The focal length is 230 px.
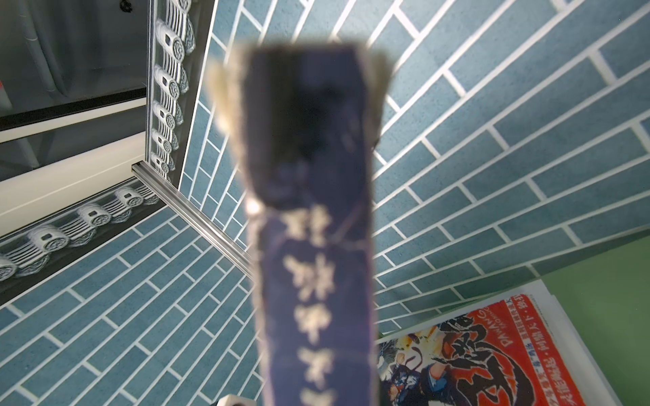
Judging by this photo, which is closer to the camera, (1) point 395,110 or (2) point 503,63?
(2) point 503,63

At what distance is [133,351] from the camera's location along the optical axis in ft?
1.550

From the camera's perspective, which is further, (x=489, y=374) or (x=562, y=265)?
(x=562, y=265)

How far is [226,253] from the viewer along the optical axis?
66.4cm

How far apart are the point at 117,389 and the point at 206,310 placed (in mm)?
191

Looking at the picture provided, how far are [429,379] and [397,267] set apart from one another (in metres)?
0.228

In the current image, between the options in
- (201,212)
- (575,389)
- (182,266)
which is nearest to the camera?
(575,389)

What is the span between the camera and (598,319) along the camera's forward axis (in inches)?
8.85

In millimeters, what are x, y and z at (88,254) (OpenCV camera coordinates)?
(-530, 86, 500)

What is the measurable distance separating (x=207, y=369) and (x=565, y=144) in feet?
2.428

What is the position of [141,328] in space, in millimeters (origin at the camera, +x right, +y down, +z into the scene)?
(-411, 235, 495)

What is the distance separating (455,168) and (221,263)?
2.034 ft

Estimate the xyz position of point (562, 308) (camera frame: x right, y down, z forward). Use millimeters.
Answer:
(258, 99, 254)

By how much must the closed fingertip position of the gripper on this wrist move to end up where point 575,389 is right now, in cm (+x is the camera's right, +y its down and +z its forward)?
(17.8, 6.9, 6.9)

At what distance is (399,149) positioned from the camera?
0.338 m

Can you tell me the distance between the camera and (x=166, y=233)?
60.7 cm

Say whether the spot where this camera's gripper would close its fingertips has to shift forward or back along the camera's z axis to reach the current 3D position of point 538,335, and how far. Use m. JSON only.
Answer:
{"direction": "forward", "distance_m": 0.106}

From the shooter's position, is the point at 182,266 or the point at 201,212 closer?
the point at 182,266

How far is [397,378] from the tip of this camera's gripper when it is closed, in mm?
247

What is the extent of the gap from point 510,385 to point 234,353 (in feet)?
1.902

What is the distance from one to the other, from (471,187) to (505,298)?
0.147 m

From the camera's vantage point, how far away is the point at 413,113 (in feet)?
1.001

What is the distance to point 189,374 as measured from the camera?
0.506 m

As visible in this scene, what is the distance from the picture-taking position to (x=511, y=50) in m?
0.237

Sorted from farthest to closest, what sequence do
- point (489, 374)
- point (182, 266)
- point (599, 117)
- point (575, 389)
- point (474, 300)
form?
point (182, 266), point (474, 300), point (599, 117), point (489, 374), point (575, 389)

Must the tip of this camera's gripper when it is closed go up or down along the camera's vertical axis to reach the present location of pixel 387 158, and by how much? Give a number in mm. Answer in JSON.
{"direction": "up", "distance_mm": 128}

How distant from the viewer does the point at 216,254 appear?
0.656 meters
